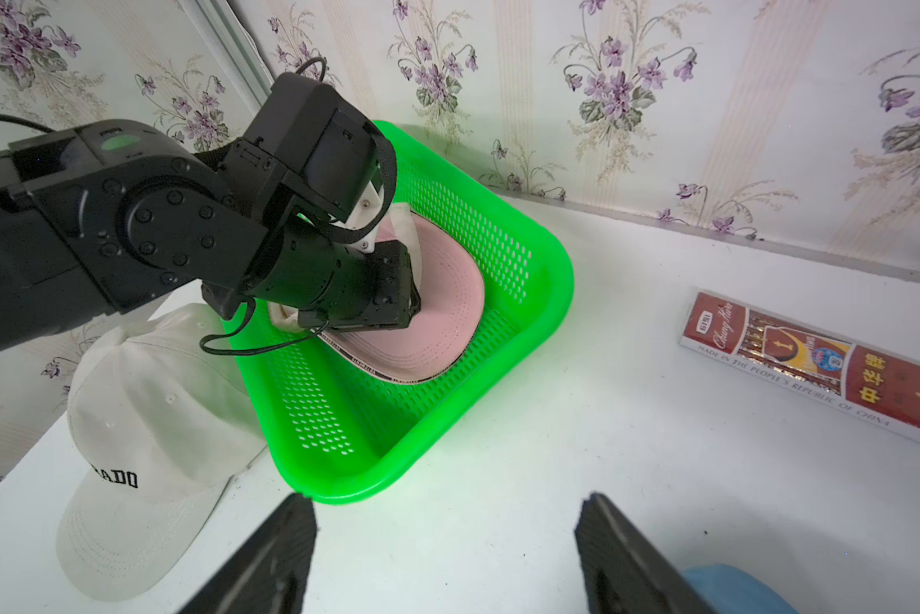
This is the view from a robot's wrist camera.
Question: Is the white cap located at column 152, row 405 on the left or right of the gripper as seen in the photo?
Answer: left

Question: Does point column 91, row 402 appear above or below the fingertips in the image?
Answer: above

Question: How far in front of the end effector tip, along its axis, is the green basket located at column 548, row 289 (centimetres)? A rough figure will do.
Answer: roughly 21 cm

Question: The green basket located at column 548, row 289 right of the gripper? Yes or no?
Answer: yes

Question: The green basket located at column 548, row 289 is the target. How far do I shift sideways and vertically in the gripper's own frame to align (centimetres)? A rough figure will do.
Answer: right: 9 cm; down: 4 cm

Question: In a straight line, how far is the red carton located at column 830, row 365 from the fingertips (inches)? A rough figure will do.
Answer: roughly 14 in

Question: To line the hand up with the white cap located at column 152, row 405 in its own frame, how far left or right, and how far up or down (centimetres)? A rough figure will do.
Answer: left: 24 cm; down: 13 cm

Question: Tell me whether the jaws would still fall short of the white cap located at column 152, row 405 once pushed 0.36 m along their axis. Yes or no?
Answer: no

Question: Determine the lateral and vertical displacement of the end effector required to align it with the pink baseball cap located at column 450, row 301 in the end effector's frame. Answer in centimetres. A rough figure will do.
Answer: right: 1 cm; down: 9 cm

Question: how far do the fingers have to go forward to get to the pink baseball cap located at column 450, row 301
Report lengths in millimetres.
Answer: roughly 281 mm

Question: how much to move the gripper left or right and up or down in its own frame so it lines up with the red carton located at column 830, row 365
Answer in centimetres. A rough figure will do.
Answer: right: 30 cm; down: 9 cm

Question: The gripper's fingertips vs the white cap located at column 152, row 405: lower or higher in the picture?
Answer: lower

